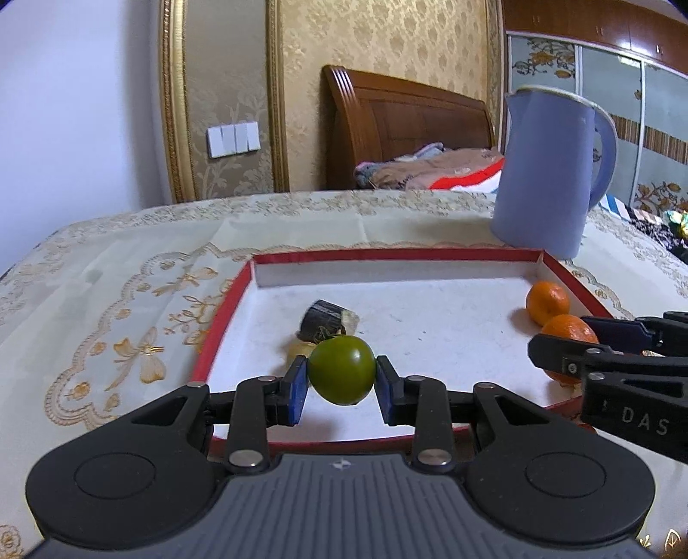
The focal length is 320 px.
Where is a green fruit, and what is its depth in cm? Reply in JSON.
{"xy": [342, 361], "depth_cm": 13.5}
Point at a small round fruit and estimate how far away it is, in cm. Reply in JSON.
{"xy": [548, 301], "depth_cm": 23.7}
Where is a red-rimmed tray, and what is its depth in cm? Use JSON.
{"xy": [445, 313], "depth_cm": 27.3}
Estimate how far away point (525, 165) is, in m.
0.361
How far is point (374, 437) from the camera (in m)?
0.174
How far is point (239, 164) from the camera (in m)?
0.919
